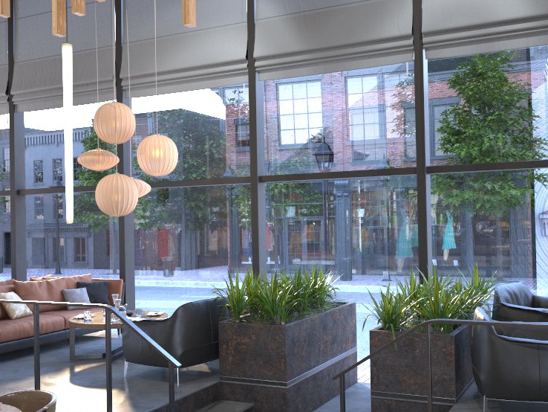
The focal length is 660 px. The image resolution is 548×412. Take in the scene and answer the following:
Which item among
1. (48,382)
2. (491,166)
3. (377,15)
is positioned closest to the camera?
(48,382)

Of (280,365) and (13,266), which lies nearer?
(280,365)

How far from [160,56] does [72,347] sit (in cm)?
389

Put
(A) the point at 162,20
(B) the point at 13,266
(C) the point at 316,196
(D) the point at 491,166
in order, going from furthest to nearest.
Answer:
1. (C) the point at 316,196
2. (B) the point at 13,266
3. (A) the point at 162,20
4. (D) the point at 491,166

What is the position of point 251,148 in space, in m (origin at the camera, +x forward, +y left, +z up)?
(8.10, 0.28, 0.71)

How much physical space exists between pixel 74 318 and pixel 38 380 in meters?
2.10

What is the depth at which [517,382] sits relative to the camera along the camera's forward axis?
4.61 m

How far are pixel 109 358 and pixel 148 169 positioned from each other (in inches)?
114

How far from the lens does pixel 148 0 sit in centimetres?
887

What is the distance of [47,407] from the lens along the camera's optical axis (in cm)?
467

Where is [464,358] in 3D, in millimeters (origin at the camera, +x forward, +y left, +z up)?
(5491, -1598, -1274)

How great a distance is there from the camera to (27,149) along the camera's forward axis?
114ft

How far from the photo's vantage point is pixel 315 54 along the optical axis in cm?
771

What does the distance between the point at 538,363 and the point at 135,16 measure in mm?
6818

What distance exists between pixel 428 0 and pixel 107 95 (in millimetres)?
4525

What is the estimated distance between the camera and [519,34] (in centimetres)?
671

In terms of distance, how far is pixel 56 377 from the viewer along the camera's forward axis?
21.0ft

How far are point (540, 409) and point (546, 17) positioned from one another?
386 centimetres

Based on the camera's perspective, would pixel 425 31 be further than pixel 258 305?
Yes

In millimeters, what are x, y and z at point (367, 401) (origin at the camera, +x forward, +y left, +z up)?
(6582, -944, -1966)

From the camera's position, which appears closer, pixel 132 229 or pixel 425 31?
pixel 425 31

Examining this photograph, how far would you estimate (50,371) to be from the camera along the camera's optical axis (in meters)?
6.66

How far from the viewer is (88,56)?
930 centimetres
